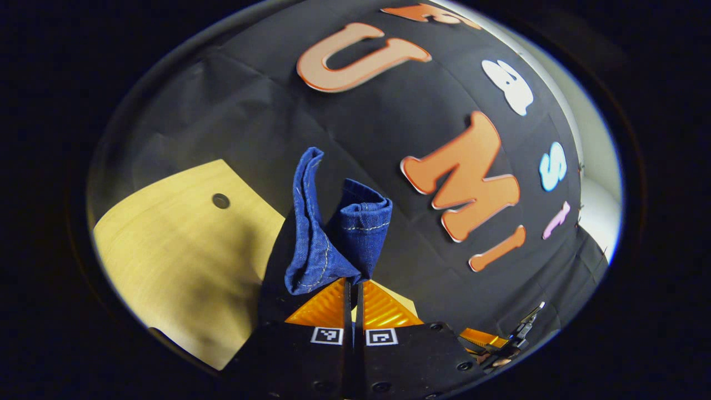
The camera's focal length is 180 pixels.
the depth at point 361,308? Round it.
The distance from the camera to point 361,308 is 9 cm.
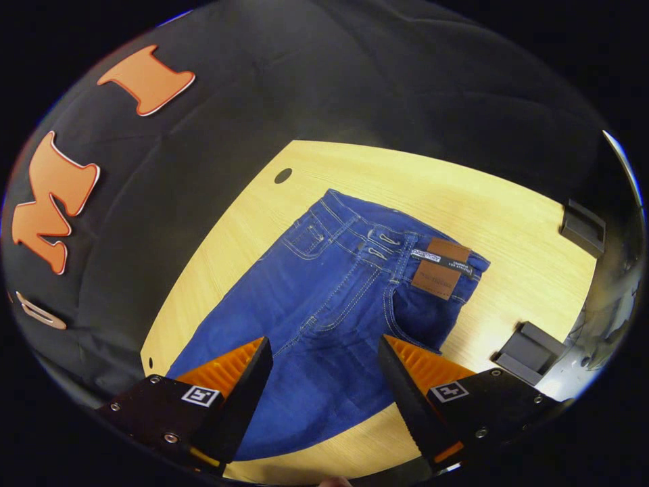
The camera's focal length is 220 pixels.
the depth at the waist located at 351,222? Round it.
The distance from the camera to the waist located at 351,222 is 30 cm.
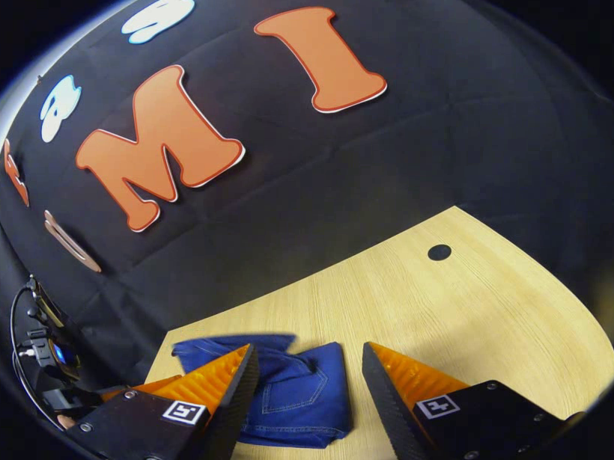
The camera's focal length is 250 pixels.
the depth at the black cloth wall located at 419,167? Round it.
The distance from the camera to the black cloth wall located at 419,167 is 50 cm.
